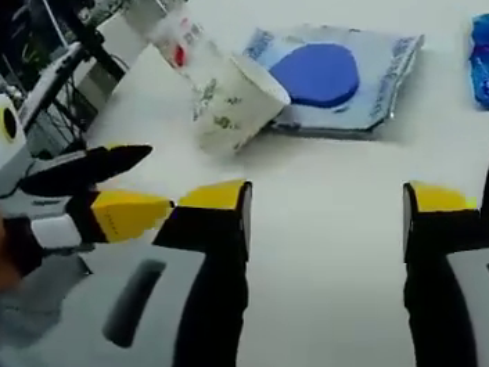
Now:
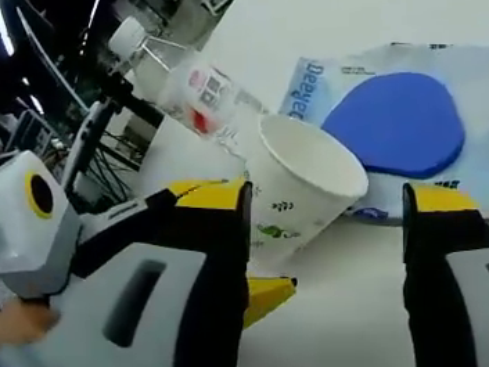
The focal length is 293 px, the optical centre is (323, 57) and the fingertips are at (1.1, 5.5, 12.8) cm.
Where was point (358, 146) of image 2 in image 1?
[288, 84]
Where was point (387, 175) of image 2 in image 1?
[304, 105]
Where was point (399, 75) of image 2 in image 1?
[324, 45]
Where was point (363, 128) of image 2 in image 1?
[293, 73]
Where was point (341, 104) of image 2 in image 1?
[282, 60]
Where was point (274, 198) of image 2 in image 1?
[230, 95]
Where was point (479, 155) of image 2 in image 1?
[366, 95]
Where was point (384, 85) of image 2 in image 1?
[313, 50]
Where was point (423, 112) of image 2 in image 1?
[334, 67]
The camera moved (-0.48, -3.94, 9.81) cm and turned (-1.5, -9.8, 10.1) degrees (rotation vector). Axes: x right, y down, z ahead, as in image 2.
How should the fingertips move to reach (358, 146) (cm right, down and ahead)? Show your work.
In image 1: (288, 84)
Lens distortion: small
Without the rotation = (288, 84) rotated by (1.5, 9.8, -10.1) degrees = (343, 77)
Shift in y = 77 - 146 = -69 px
Pixels from centre = 77 - 57 = 20 px
Depth = (focal length * move down - pixels from centre * move ahead) / shift = (293 * (-3.94) - 20 * 9.81) / (-69) = (-1154.42 - 196.2) / (-69) = -1350.62 / (-69) = 19.6 cm
Right of the camera ~ 2.4 cm
Down from the camera ~ 6.2 cm
From the fingertips = (right, down, depth) - fingertips = (2.4, 6.2, 19.6) - (1.1, 5.5, 12.8) = (1.3, 0.7, 6.8) cm
Between the fingers? no
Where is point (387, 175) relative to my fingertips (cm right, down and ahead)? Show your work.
In image 1: (304, 105)
Lens distortion: too large to triangulate
Depth ~ 16.9 cm
Right of the camera ~ 4.0 cm
Down from the camera ~ 7.3 cm
From the fingertips = (right, down, depth) - fingertips = (4.0, 7.3, 16.9) - (1.1, 5.5, 12.8) = (2.9, 1.8, 4.1) cm
Between the fingers? no
